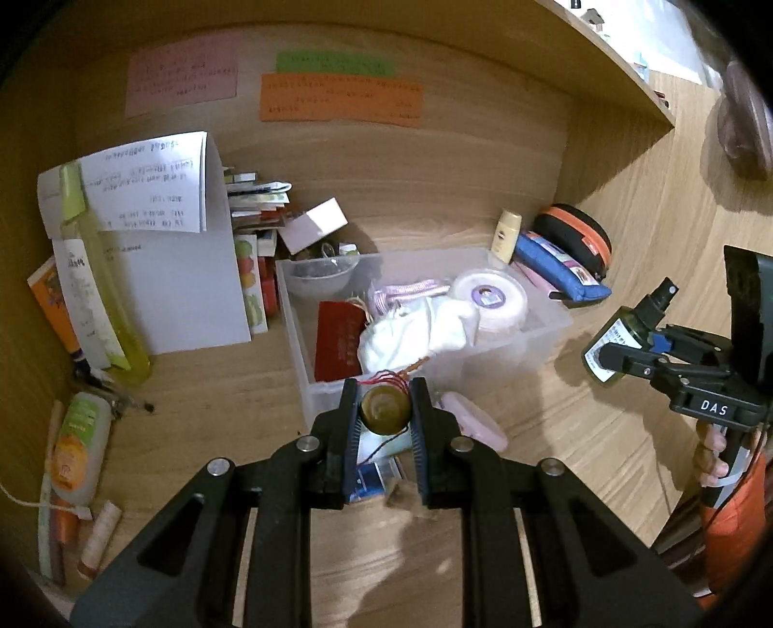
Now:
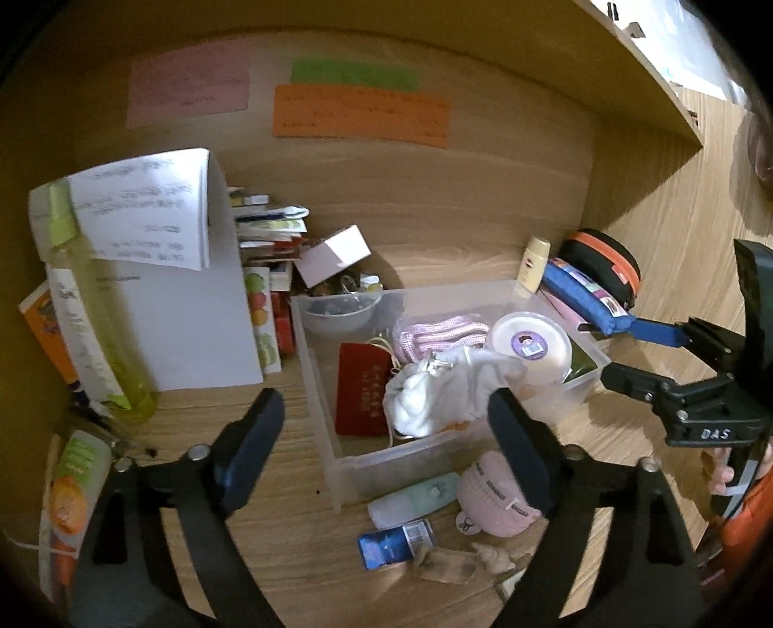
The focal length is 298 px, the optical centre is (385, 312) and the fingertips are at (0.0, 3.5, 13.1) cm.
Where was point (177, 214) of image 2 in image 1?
[180, 186]
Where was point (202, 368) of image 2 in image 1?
[196, 330]
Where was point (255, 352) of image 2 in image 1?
[243, 312]
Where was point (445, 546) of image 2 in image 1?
[412, 480]
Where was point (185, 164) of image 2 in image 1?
[187, 144]
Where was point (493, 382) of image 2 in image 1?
[450, 323]
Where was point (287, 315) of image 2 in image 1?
[272, 278]
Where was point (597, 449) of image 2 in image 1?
[566, 402]
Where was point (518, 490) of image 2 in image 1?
[480, 425]
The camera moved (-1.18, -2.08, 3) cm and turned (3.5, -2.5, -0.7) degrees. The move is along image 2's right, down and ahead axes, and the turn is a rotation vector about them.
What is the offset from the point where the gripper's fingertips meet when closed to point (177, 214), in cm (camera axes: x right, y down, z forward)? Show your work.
Same point in image 1: (180, 186)
Lens distortion: too large to triangulate
Estimated depth ≈ 12.6 cm
Right of the camera ≈ -11.3 cm
Down from the camera ≈ -5.3 cm
Offset = (right, down, depth) - fingertips = (-11.3, -5.3, 12.6) - (0.0, 3.5, 13.1) = (-11.3, -8.8, -0.5) cm
Is that point where the fingertips would close? no
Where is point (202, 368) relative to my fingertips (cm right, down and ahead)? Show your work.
Same point in image 1: (196, 330)
Lens distortion: too large to triangulate
Estimated depth ≈ 23.2 cm
Right of the camera ≈ -16.8 cm
Down from the camera ≈ 5.2 cm
Offset = (right, down, depth) - fingertips = (-16.8, 5.2, 23.2) - (0.0, 3.5, 13.1) = (-16.8, 1.7, 10.1) cm
Is that point where the fingertips would close? no
